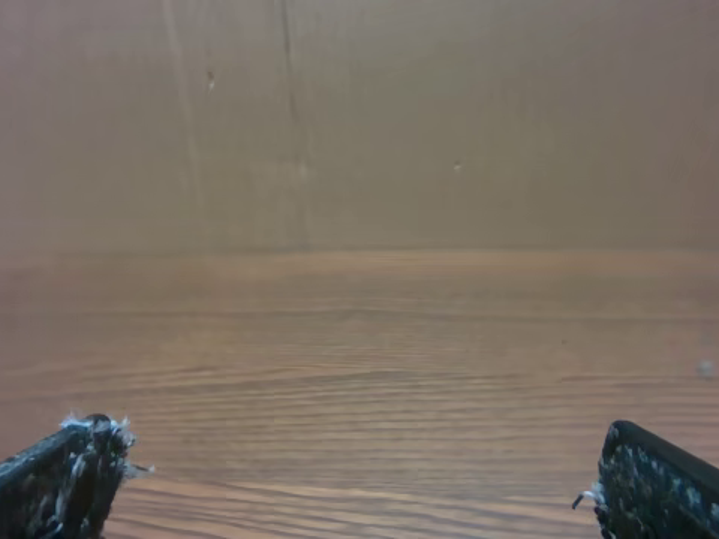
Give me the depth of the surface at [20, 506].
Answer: 68 millimetres.
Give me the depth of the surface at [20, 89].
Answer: 625 millimetres.
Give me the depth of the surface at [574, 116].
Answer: 554 millimetres.
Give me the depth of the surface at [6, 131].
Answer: 650 millimetres.
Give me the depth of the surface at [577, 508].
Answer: 283 millimetres.
